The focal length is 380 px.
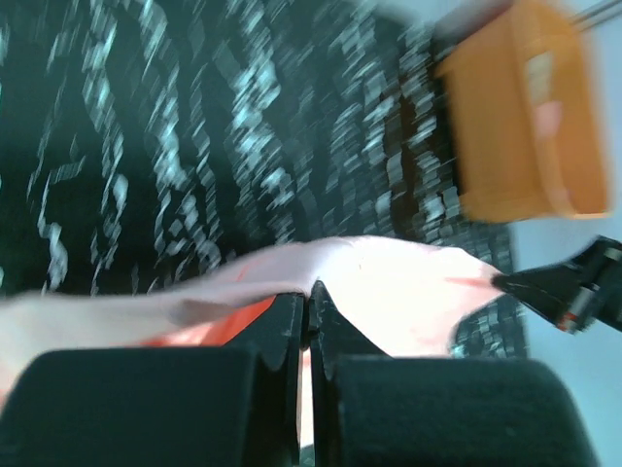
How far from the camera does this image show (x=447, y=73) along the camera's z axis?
2.322 feet

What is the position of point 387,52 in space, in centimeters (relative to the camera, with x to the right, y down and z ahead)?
(13.0, -32.1, 65.3)

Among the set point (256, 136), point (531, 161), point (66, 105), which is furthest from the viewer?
point (531, 161)

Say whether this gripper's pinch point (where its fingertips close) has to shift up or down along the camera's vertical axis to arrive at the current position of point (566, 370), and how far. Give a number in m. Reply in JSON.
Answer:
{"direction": "down", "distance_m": 0.262}

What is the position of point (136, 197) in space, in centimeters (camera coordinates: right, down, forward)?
(-18.2, -4.0, 39.0)

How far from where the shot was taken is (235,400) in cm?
3.3

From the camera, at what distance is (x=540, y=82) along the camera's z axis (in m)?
0.796

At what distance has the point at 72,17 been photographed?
0.376m

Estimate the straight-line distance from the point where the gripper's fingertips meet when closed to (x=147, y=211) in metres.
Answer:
0.302

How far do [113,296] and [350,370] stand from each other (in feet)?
1.276

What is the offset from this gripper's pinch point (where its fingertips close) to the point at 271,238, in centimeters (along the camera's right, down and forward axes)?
(-4.9, -1.7, 32.6)

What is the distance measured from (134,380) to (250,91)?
49.8 centimetres

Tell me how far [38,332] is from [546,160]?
66.5cm

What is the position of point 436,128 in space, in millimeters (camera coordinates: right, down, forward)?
(233, -202, 707)

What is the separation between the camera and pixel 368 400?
3.1 cm

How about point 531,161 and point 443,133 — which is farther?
point 443,133

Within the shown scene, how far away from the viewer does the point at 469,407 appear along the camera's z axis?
1.21 inches

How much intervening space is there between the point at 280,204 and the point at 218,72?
0.178 meters

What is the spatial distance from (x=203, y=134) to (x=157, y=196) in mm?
93

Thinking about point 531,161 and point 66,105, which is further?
point 531,161

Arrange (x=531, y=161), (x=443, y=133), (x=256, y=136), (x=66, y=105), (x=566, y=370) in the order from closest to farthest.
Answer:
(x=66, y=105), (x=256, y=136), (x=531, y=161), (x=443, y=133), (x=566, y=370)

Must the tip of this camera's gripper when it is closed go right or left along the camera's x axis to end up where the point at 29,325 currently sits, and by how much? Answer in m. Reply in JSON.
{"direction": "left", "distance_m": 0.234}

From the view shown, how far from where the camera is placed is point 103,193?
14.67 inches

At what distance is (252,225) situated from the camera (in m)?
0.462

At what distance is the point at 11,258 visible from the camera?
32.4cm

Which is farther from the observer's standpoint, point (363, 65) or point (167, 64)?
point (363, 65)
